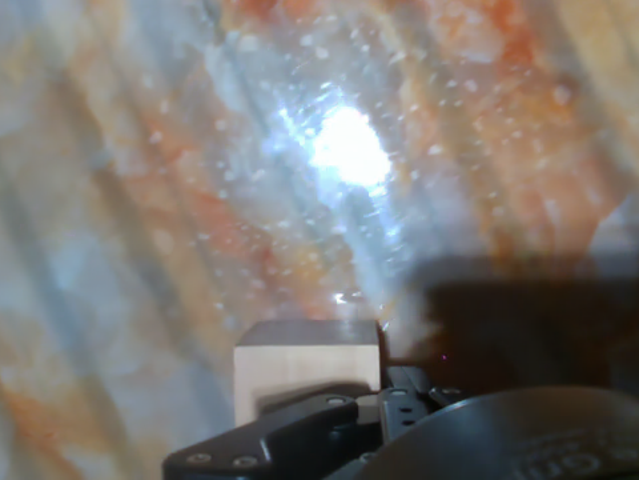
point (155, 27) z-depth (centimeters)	24.4
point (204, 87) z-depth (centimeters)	24.4
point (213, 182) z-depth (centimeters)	24.5
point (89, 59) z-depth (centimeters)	24.7
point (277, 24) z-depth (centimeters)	24.0
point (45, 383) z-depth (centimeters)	25.7
